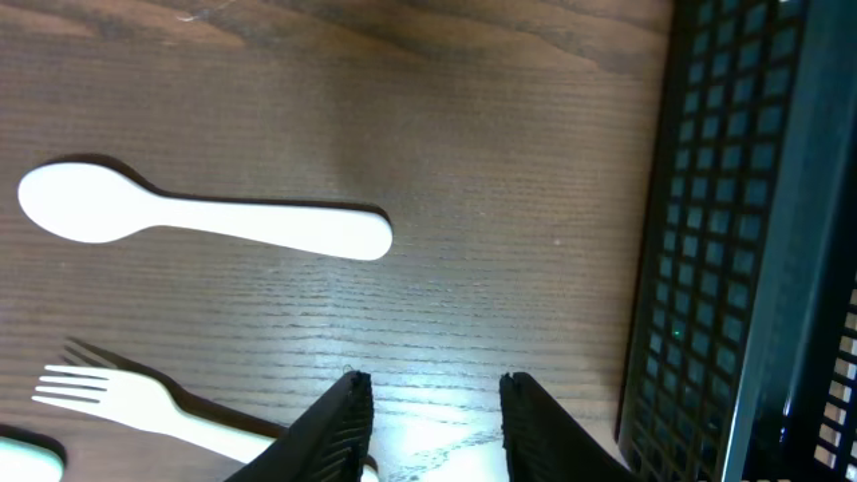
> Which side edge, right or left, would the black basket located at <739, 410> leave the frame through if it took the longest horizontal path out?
Left.
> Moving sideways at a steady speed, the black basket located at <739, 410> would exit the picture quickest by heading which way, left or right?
Right.
